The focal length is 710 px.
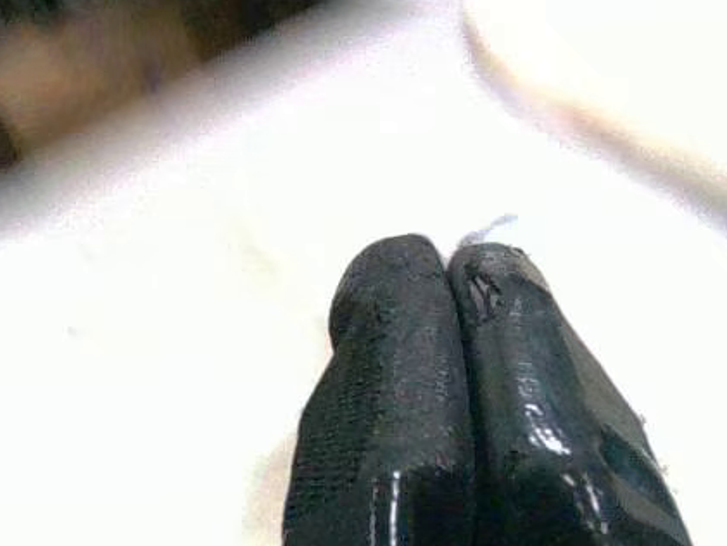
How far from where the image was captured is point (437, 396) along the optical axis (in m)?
0.065

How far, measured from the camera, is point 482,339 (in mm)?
72

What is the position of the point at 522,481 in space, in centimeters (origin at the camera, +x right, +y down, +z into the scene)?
(1.3, 1.8, 6.0)

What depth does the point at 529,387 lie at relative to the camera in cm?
6.5

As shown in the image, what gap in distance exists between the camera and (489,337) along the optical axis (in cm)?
7.2

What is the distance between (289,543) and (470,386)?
2.2cm

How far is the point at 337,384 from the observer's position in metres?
0.068

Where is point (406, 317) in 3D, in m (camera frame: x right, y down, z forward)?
(0.004, 0.005, 0.073)

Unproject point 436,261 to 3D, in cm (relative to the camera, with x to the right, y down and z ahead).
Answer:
(0.9, -0.1, 8.8)

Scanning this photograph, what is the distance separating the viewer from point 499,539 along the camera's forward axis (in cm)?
6.2

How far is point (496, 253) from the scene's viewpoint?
0.284ft

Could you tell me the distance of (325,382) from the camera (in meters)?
0.071

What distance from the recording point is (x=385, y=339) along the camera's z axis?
70mm
